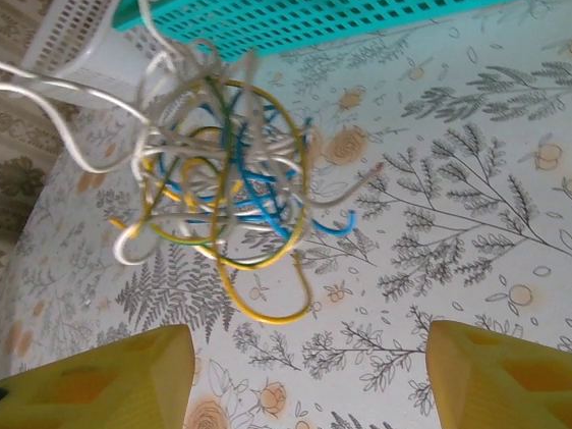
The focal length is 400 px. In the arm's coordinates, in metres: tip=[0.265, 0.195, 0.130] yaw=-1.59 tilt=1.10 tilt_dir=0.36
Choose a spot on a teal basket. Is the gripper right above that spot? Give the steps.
Teal basket: at (272, 0)
Where the gripper would land: (465, 379)
Error right in the image ≈ -0.053 m
Error up in the image ≈ 0.229 m
Image right, in the arm's axes = (cos(yaw), sin(yaw)) = (cos(-1.59), sin(-1.59)) = (-0.019, -1.000)
Image up, in the arm's axes = (-sin(yaw), cos(yaw)) = (1.000, -0.019)
Move = error right × image right + error up × image up = -0.053 × (-0.019, -1.000) + 0.229 × (1.000, -0.019) = (0.230, 0.049) m
New position = tip + move = (0.265, 0.195) + (0.230, 0.049) = (0.495, 0.244) m
Distance to move = √(0.230² + 0.049²) = 0.235 m
Lined up (within 0.02 m)? 0.235 ≥ 0.02, so no
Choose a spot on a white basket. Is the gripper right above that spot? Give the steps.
White basket: at (100, 56)
Where the gripper would land: (465, 379)
Error right in the image ≈ -0.237 m
Error up in the image ≈ 0.279 m
Image right, in the arm's axes = (cos(yaw), sin(yaw)) = (cos(-1.59), sin(-1.59)) = (-0.019, -1.000)
Image up, in the arm's axes = (-sin(yaw), cos(yaw)) = (1.000, -0.019)
Move = error right × image right + error up × image up = -0.237 × (-0.019, -1.000) + 0.279 × (1.000, -0.019) = (0.284, 0.232) m
New position = tip + move = (0.265, 0.195) + (0.284, 0.232) = (0.549, 0.427) m
Distance to move = √(0.284² + 0.232²) = 0.367 m
Lined up (within 0.02 m)? 0.367 ≥ 0.02, so no
